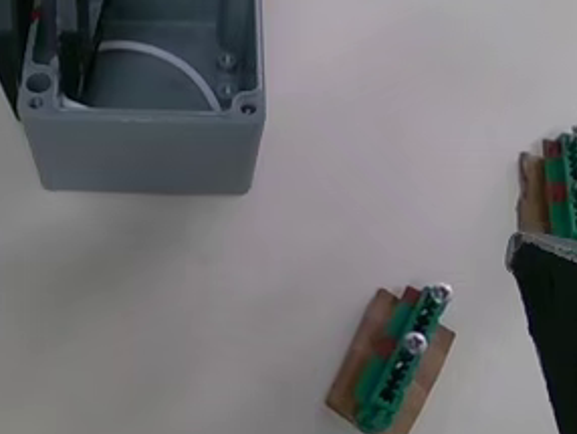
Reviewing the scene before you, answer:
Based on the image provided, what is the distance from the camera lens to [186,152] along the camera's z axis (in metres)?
0.242

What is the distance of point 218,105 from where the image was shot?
0.280 metres

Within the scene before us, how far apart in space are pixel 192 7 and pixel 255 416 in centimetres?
15.1

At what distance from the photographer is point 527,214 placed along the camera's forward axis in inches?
11.36

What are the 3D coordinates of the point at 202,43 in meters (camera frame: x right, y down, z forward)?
(-0.033, -0.065, 0.295)

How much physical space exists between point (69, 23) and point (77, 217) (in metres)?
0.061

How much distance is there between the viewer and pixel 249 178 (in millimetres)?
260

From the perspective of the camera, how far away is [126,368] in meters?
0.228

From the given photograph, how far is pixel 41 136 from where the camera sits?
0.226 m

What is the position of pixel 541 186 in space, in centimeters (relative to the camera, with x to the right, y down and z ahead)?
(8.9, -1.1, 29.5)

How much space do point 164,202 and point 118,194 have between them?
16 millimetres

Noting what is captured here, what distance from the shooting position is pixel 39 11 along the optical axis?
0.231m

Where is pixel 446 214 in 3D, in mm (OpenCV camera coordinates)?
(53, -1, 282)

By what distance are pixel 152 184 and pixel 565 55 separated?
0.184 metres

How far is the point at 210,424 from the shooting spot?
225 millimetres

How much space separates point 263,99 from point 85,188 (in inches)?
2.63

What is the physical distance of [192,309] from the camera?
0.243m

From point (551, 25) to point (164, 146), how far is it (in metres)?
0.191
